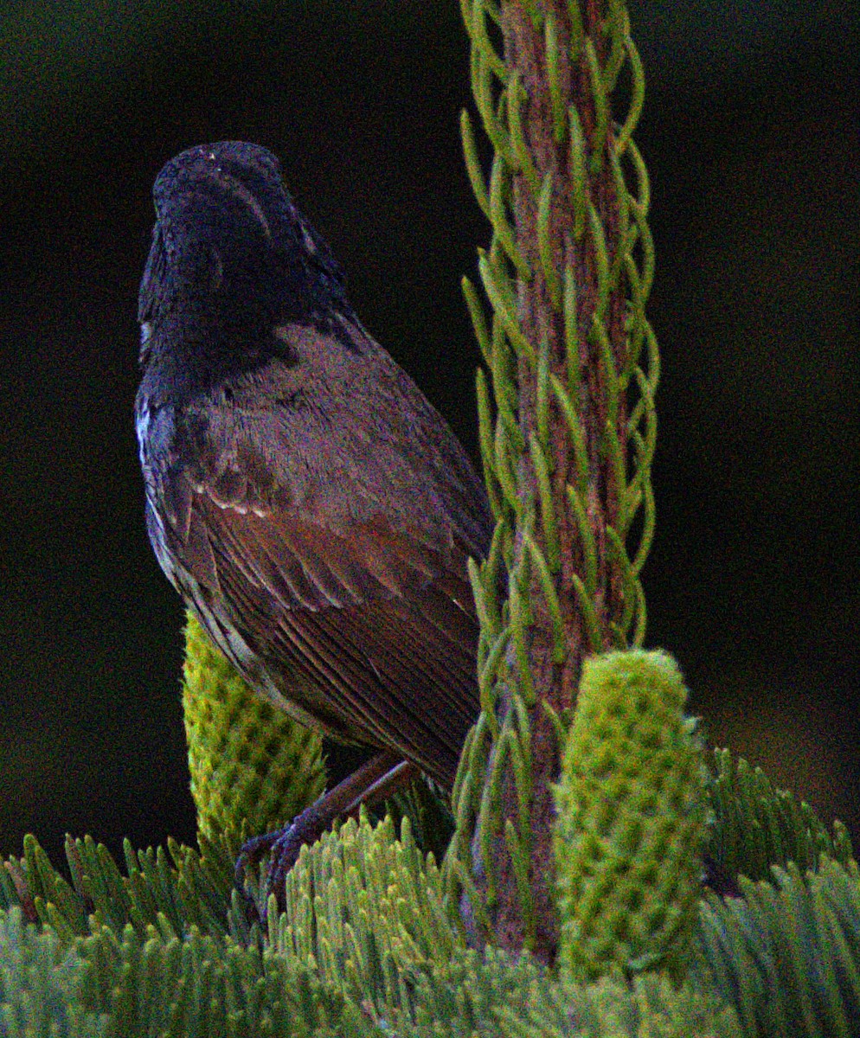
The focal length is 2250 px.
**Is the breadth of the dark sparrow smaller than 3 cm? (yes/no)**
no

